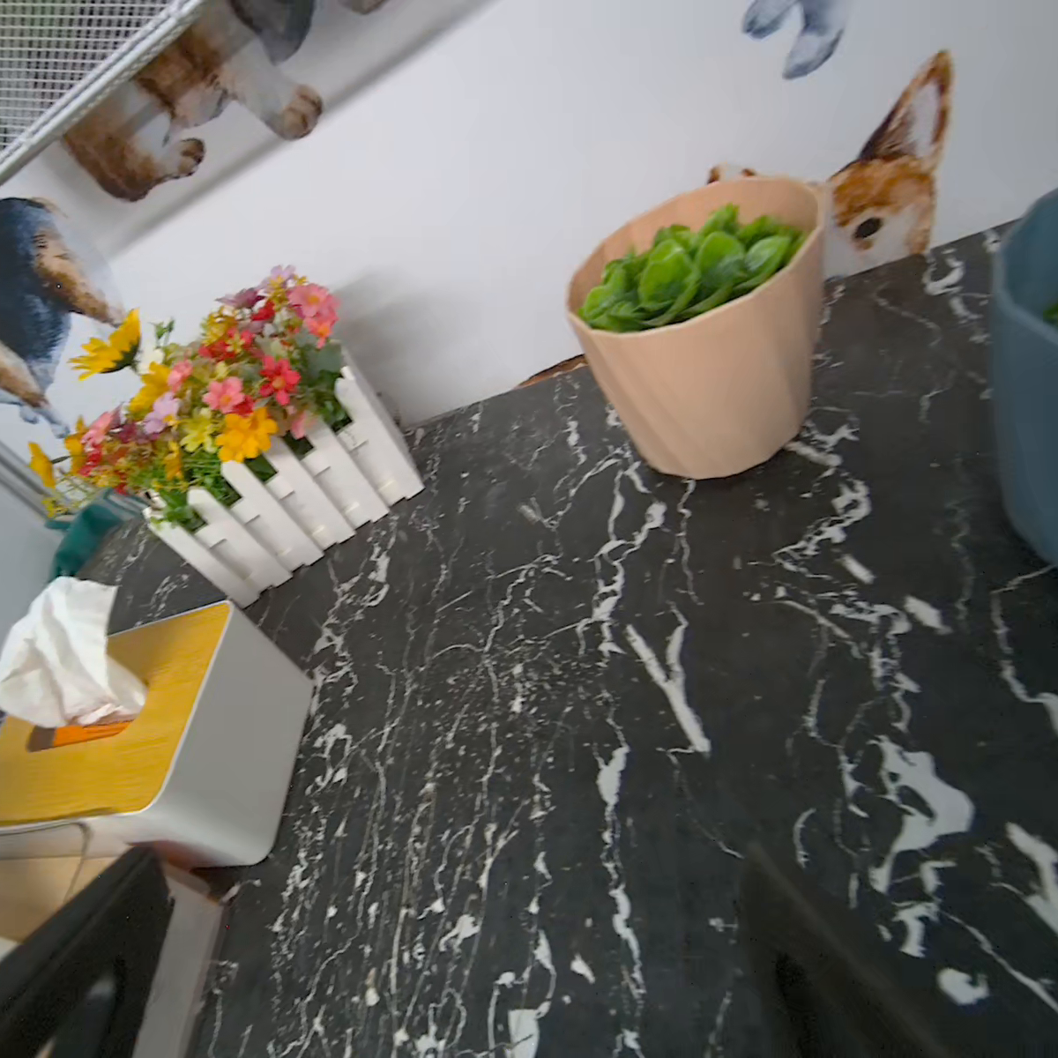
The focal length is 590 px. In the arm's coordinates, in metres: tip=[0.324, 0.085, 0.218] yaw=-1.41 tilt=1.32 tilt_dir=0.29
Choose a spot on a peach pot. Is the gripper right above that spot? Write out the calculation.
Peach pot: at (704, 393)
Where the gripper would land: below the picture
Gap right in the picture ≈ 0.090 m
Gap up in the picture ≈ 0.258 m
Picture right, in the arm's axes = (cos(yaw), sin(yaw)) = (cos(-1.41), sin(-1.41)) = (0.160, -0.987)
Picture up, in the arm's axes = (-sin(yaw), cos(yaw)) = (0.987, 0.160)
Move = gap right × picture right + gap up × picture up = 0.090 × (0.160, -0.987) + 0.258 × (0.987, 0.160) = (0.269, -0.048) m
New position = tip + move = (0.324, 0.085) + (0.269, -0.048) = (0.593, 0.037) m
Distance to move = √(0.269² + (-0.048)²) = 0.273 m
Lined up (within 0.02 m)? 0.273 ≥ 0.02, so no
